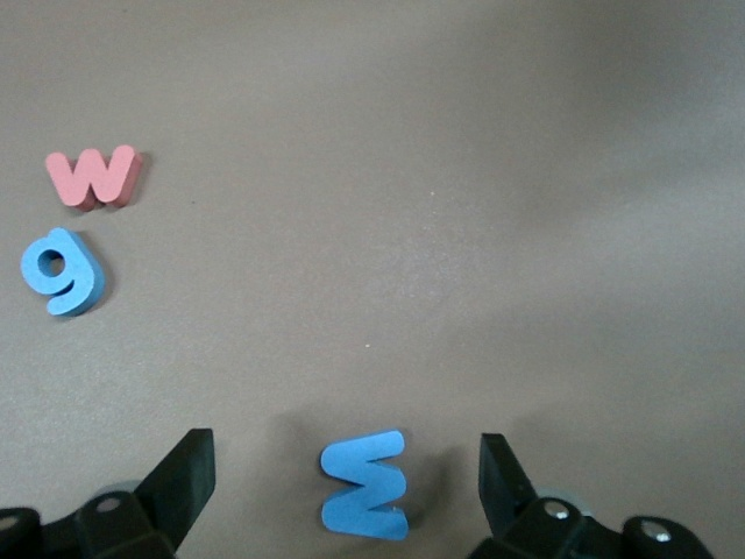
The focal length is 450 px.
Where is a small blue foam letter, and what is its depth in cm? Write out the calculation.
Position in the image: (366, 486)
Edge pixels: (362, 435), (365, 535)
Span in the image = √((365 - 362)² + (535 - 435)²) = 100 px
Actual span ≈ 3.6 cm
Depth = focal length · actual span / span in the image = 450 · 3.6 / 100 = 16.2 cm
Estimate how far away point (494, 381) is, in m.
0.181
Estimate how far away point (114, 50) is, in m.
0.202
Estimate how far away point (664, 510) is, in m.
0.174
